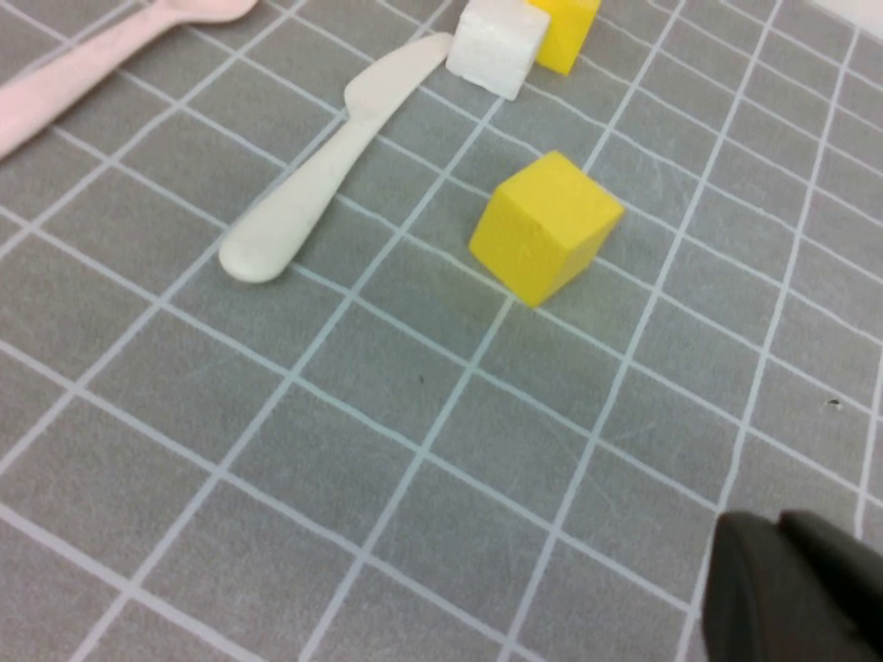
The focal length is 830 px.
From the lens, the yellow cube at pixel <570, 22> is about 14.8 inches away.
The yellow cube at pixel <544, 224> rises 1.4 inches from the table.
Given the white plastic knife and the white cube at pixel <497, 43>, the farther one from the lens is the white cube.
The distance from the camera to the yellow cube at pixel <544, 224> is 11.3 inches.
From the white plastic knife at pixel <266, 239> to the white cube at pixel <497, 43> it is 5.7 inches.
